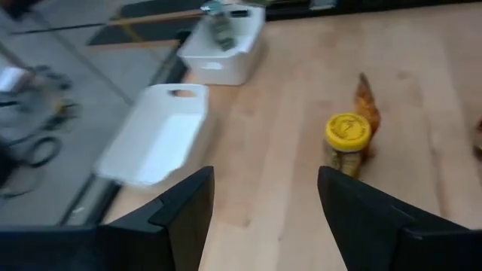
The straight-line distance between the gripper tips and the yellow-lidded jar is 0.202 m.
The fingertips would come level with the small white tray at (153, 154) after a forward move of 0.339 m.
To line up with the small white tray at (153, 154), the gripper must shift left.
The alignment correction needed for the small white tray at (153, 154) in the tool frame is 0.187 m left and 0.138 m down.
